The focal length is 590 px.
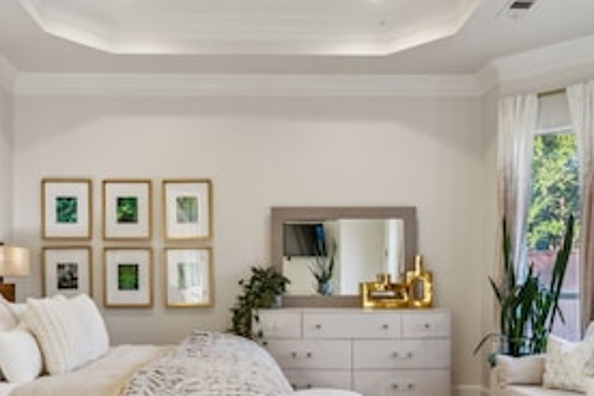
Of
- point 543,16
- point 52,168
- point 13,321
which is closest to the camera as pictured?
point 13,321

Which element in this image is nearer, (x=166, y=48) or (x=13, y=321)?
(x=13, y=321)

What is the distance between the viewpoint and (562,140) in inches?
197

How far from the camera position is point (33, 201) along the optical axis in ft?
16.7

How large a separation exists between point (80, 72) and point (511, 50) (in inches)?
140

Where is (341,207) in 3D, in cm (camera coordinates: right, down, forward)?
(38, 12, 537)

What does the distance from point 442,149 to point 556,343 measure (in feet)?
7.17

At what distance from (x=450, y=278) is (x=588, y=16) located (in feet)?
7.41

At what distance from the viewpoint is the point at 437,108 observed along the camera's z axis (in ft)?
18.2

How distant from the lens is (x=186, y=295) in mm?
5111

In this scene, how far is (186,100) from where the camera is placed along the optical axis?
17.6ft

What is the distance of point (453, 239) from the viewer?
5.42m

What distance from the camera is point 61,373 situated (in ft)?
8.58

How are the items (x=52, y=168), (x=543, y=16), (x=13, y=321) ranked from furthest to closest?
(x=52, y=168) → (x=543, y=16) → (x=13, y=321)

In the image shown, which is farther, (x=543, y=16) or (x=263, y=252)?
(x=263, y=252)

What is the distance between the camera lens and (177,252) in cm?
516

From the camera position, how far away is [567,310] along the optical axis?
4.76 m

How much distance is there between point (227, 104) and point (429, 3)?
1.86 m

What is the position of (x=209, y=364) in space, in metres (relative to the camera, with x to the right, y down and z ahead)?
(-0.41, 0.78, 2.61)

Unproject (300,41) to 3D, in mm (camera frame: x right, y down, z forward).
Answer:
(5, -1189, 4885)

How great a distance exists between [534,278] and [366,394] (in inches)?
61.9

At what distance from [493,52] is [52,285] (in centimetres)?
419

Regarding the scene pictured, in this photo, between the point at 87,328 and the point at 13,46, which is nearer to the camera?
the point at 87,328
